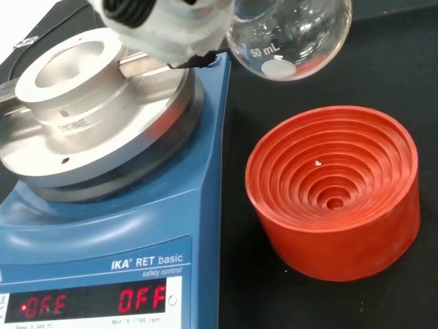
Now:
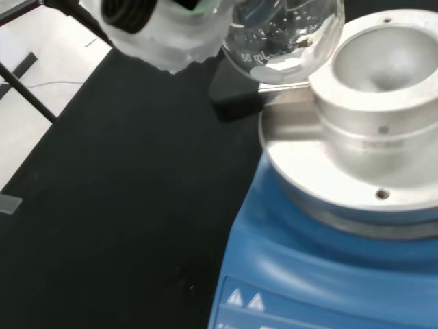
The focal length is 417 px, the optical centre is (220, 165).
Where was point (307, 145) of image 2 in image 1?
[31, 140]
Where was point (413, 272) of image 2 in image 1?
[105, 217]
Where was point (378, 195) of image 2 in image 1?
[63, 161]
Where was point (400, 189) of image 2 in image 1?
[79, 154]
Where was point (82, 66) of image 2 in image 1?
out of view
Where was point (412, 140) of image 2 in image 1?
[91, 118]
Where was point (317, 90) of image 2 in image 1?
[19, 93]
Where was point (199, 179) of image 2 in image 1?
hidden
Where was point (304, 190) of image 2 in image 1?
[19, 173]
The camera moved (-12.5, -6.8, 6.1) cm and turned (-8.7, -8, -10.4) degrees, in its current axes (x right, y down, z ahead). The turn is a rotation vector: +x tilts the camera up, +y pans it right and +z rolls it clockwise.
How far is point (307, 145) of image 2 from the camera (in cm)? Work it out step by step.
Match in image 1: (31, 140)
Lens distortion: small
Corrected for the turn = (31, 140) rotated by (8.7, 8, 10.4) degrees = (106, 50)
Disparity in x = 106 − 307 = -201 px
Pixels from centre = 106 − 220 = -114 px
Depth = (focal length × move right − pixels from centre × move ahead) / disparity = (417 × (-12.5) − (-114) × 6.1) / (-201) = (-5212.5 − (-695.4)) / (-201) = -4517.1 / (-201) = 22.5 cm
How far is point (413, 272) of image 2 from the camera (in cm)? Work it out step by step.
Match in image 1: (105, 217)
Lens distortion: small
Corrected for the turn = (105, 217) rotated by (8.7, 8, 10.4) degrees = (164, 137)
Disparity in x = 164 − 413 = -249 px
Pixels from centre = 164 − 220 = -56 px
Depth = (focal length × move right − pixels from centre × move ahead) / disparity = (417 × (-12.5) − (-56) × 6.1) / (-249) = (-5212.5 − (-341.6)) / (-249) = -4870.9 / (-249) = 19.6 cm
